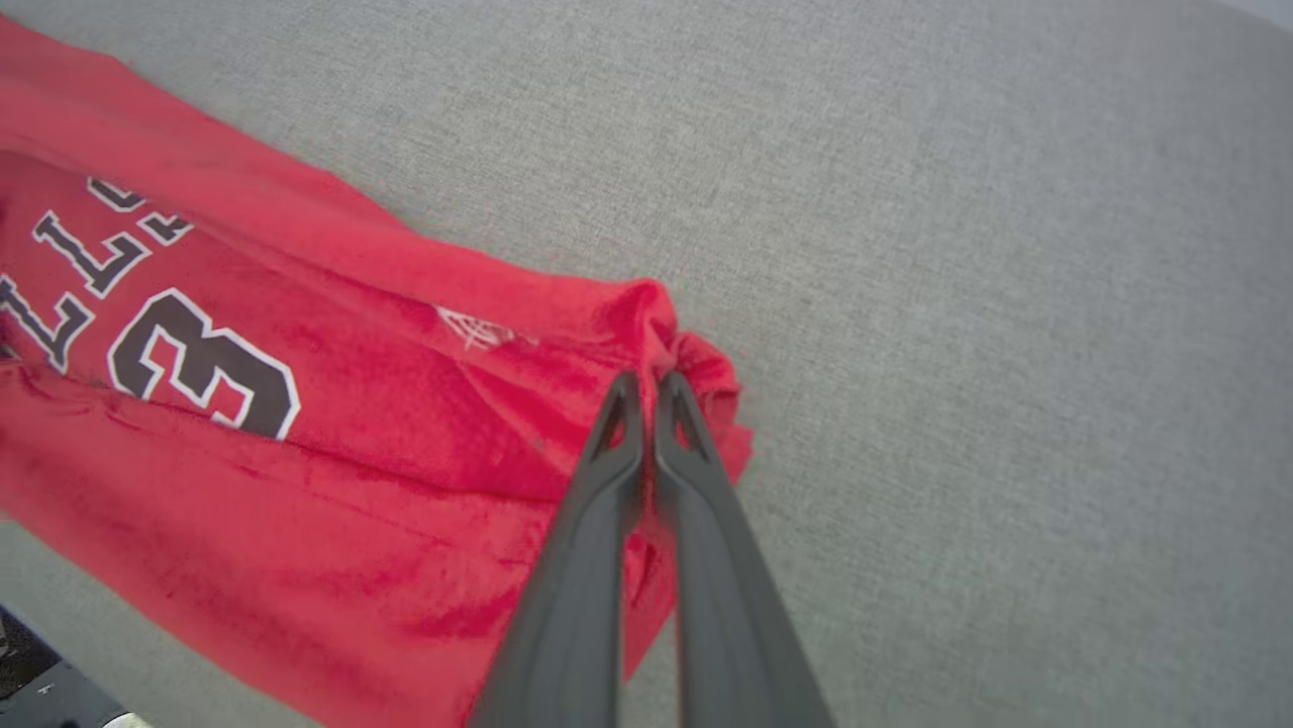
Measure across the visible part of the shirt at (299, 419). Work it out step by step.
Real size: about 15.7 cm
Edges: (204, 653), (385, 210)
Apparent size = sqrt((385 - 204)^2 + (653 - 210)^2) = 479 px
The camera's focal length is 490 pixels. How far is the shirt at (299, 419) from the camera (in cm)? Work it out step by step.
Distance = focal length * real size / apparent size = 490 * 15.7 / 479 = 16.1 cm
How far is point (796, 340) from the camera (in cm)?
16.6
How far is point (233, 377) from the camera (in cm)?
16.9
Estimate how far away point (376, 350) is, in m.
0.169
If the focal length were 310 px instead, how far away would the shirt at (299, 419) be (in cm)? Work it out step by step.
Distance = focal length * real size / apparent size = 310 * 15.7 / 479 = 10.2 cm
